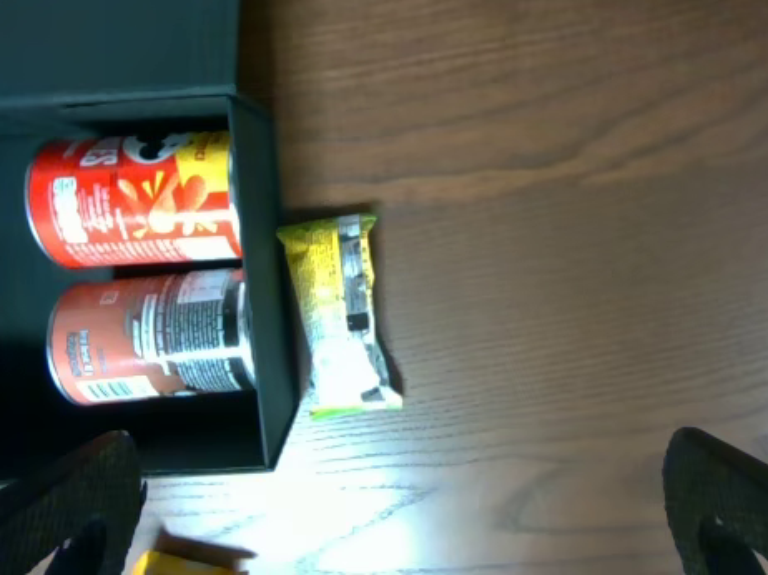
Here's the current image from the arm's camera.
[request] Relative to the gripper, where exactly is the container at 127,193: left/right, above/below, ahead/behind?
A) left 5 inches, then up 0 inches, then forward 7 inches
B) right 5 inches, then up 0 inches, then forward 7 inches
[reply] A)
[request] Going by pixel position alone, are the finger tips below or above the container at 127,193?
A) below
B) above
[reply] A)
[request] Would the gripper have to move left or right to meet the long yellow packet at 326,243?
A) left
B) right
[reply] A)
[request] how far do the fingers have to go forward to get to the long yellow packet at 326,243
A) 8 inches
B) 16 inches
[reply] A)
